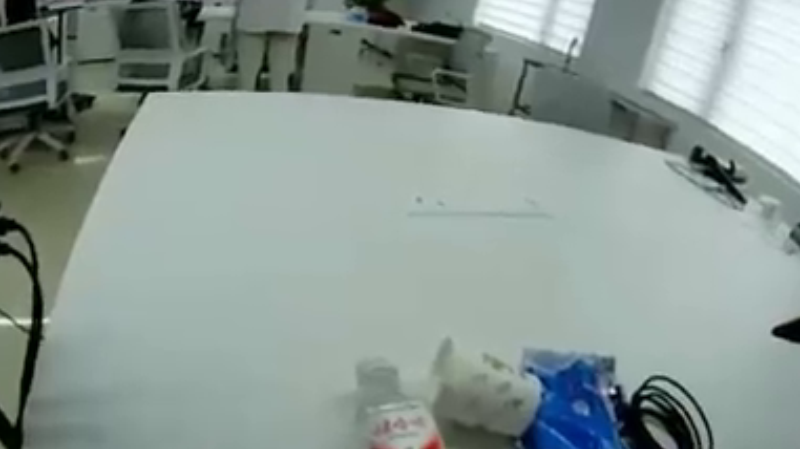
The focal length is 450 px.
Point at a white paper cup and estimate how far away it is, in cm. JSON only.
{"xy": [488, 393], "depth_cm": 31.6}
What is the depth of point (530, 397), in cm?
32.4
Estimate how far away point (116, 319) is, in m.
0.359
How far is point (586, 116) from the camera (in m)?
1.934
